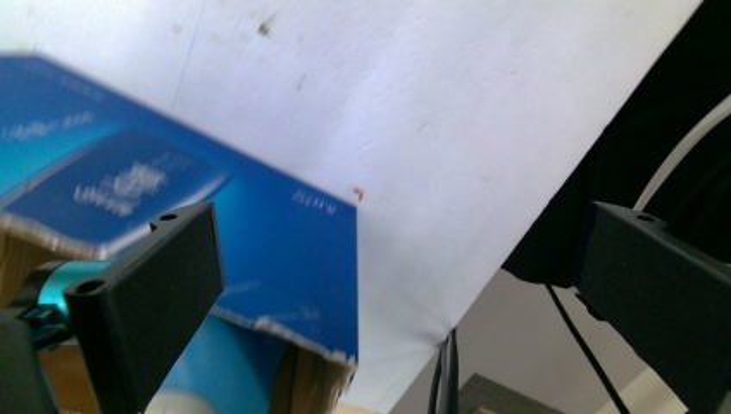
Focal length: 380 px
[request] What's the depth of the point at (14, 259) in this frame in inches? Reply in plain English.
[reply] Around 6.2 in.
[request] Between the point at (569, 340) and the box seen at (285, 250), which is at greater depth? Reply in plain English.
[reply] The point at (569, 340) lies farther out.
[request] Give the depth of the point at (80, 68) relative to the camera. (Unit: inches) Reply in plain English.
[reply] Its depth is about 10.2 in.
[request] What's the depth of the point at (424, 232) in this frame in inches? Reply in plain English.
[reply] Roughly 12.6 in.
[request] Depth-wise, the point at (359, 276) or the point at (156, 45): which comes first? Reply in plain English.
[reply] The closer one is the point at (156, 45).
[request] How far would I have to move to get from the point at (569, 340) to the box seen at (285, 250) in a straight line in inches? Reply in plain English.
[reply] Approximately 53.8 in.
